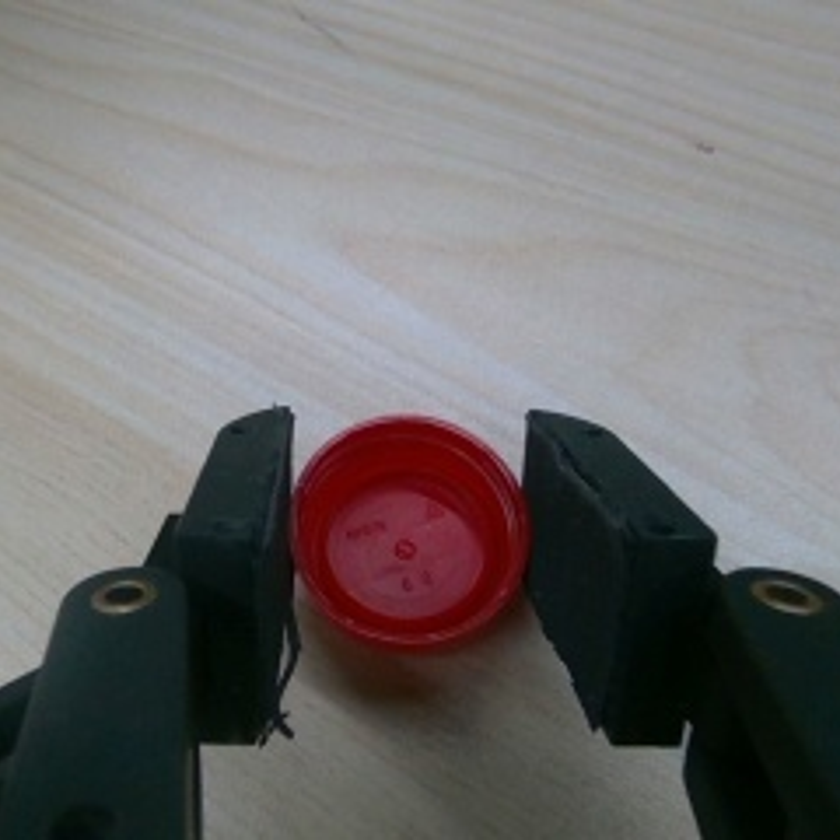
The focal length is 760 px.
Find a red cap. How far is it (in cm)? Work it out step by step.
Position in the image: (407, 505)
Edge pixels: (409, 418), (409, 649)
Size in the image = 649 − 418 = 231 px
True size ≈ 2.9 cm
Distance = focal length × true size ÷ size in the image = 760 × 2.9 ÷ 231 = 9.5 cm
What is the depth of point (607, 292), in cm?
13.5
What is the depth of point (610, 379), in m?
0.126
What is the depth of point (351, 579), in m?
0.093
